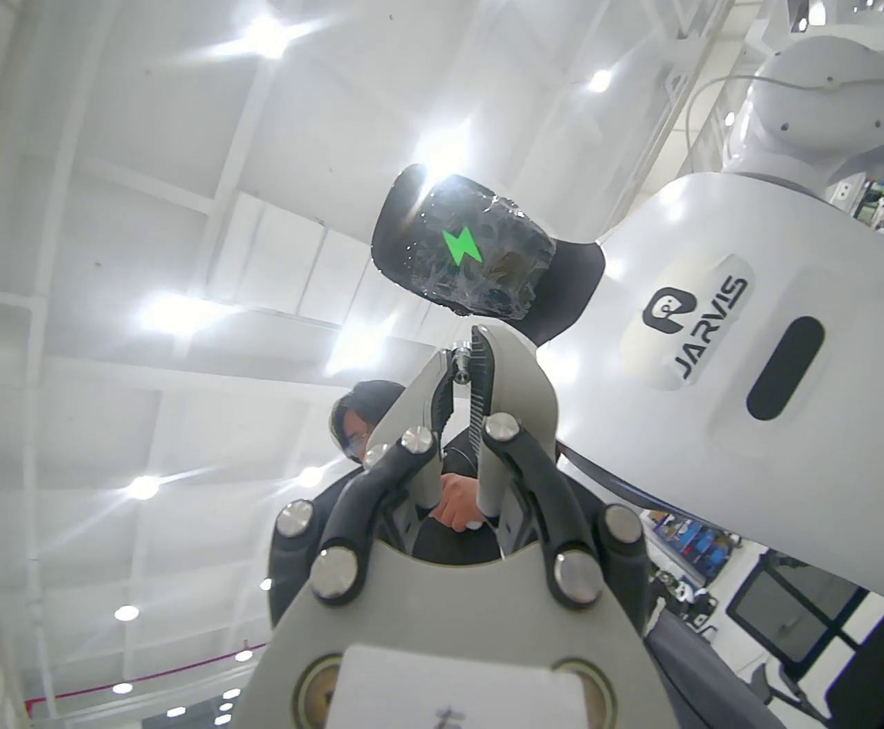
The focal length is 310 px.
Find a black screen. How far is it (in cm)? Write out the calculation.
Location: (414, 228)
Edges: (381, 209), (544, 284)
Size in pixels = √((544 − 381)² + (284 − 209)²) = 179 px
Actual size ≈ 22.3 cm
Depth = focal length × actual size ÷ size in pixels = 310 × 22.3 ÷ 179 = 38.6 cm
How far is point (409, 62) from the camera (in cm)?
246.6
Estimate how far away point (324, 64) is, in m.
2.270
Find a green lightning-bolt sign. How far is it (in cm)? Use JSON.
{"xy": [462, 246], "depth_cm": 37.1}
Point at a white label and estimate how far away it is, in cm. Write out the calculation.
Location: (447, 679)
Edges: (335, 686), (585, 686)
Size in pixels = 585 − 335 = 250 px
Actual size ≈ 3.6 cm
Depth = focal length × actual size ÷ size in pixels = 310 × 3.6 ÷ 250 = 4.5 cm
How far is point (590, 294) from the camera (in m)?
0.319
